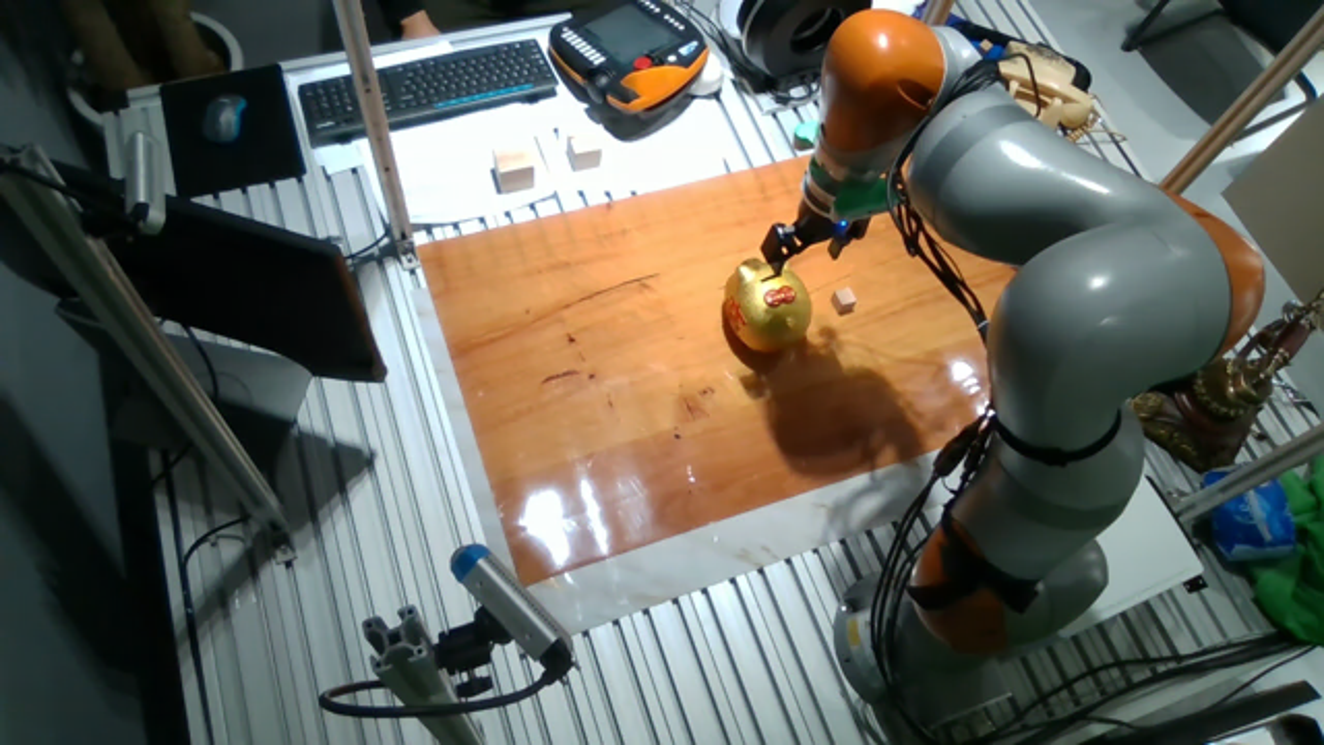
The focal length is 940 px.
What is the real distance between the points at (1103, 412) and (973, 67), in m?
0.431
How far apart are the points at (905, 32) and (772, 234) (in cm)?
35.4
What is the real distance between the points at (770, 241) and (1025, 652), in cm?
59.5
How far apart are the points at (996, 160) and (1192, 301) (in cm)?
21.0
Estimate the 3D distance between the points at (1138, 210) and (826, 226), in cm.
47.8
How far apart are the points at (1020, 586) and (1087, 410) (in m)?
0.242
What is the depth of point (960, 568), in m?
0.932
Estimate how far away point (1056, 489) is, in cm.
82.9
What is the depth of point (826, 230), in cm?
121.1
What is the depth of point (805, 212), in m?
1.214
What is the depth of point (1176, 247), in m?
0.709
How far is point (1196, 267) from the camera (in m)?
0.701
